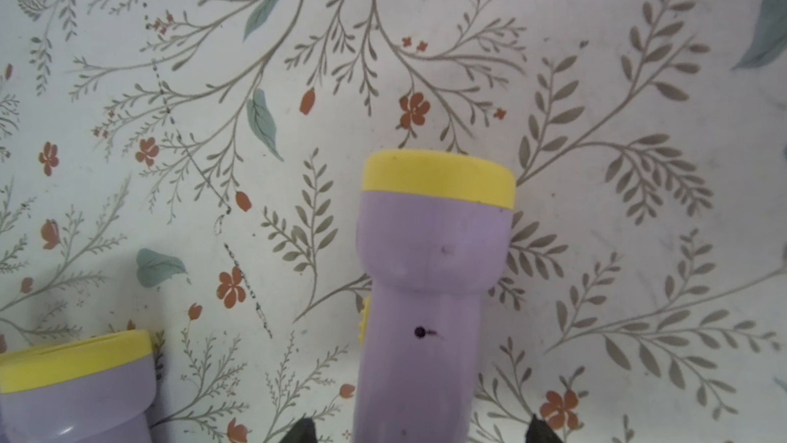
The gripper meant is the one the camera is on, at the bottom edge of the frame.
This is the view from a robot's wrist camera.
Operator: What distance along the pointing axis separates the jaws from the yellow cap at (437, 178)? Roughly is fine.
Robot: 2 centimetres
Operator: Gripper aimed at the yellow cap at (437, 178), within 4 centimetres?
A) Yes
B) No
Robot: B)
